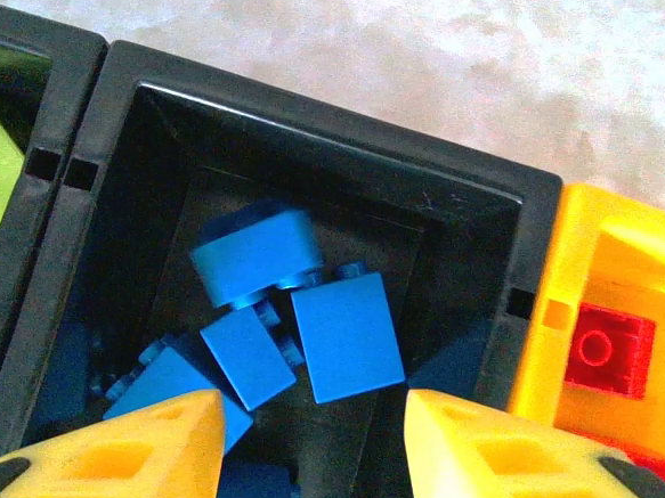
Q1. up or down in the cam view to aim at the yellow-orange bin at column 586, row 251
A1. up

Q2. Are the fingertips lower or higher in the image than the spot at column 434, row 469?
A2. higher

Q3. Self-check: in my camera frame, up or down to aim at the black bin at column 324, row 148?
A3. up

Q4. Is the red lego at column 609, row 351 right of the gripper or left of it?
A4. right

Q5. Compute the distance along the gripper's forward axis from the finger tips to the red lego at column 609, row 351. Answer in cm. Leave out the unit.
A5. 6.6

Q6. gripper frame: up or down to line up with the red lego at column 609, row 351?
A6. down

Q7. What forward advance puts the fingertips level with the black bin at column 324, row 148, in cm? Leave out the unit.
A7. 4.8

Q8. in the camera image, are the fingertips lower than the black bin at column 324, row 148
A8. yes

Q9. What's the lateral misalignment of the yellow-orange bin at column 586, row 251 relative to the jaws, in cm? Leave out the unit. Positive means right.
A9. +6.9

